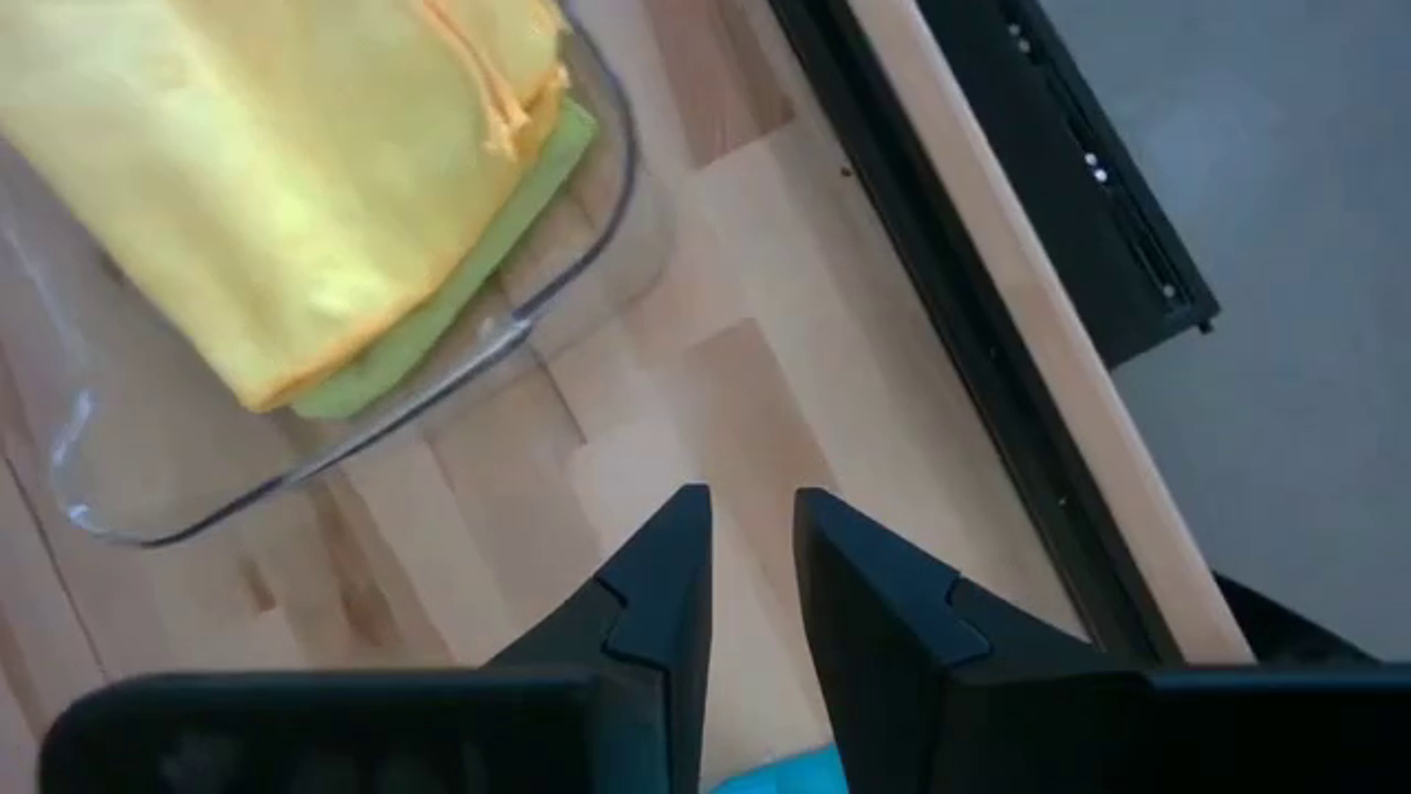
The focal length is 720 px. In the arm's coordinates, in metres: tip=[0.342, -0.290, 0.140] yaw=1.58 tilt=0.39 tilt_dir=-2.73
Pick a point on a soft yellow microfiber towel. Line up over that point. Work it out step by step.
Soft yellow microfiber towel: at (281, 144)
Where the gripper would land: (797, 448)
Error right in the picture ≈ -0.144 m
Error up in the picture ≈ 0.088 m
Picture right, in the arm's axes = (cos(yaw), sin(yaw)) = (cos(1.58), sin(1.58)) = (-0.009, 1.000)
Picture up, in the arm's axes = (-sin(yaw), cos(yaw)) = (-1.000, -0.009)
Move = error right × picture right + error up × picture up = -0.144 × (-0.009, 1.000) + 0.088 × (-1.000, -0.009) = (-0.087, -0.145) m
New position = tip + move = (0.342, -0.290) + (-0.087, -0.145) = (0.255, -0.435) m
Distance to move = √((-0.087)² + (-0.145)²) = 0.169 m
Lined up already (within 0.02 m)? 0.169 ≥ 0.02, so no
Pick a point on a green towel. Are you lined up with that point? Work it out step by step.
Green towel: at (393, 353)
Where the gripper would land: (797, 448)
Error right in the picture ≈ -0.137 m
Error up in the picture ≈ 0.031 m
Picture right, in the arm's axes = (cos(yaw), sin(yaw)) = (cos(1.58), sin(1.58)) = (-0.009, 1.000)
Picture up, in the arm's axes = (-sin(yaw), cos(yaw)) = (-1.000, -0.009)
Move = error right × picture right + error up × picture up = -0.137 × (-0.009, 1.000) + 0.031 × (-1.000, -0.009) = (-0.030, -0.137) m
New position = tip + move = (0.342, -0.290) + (-0.030, -0.137) = (0.312, -0.427) m
Distance to move = √((-0.030)² + (-0.137)²) = 0.140 m
Lined up (within 0.02 m)? 0.140 ≥ 0.02, so no
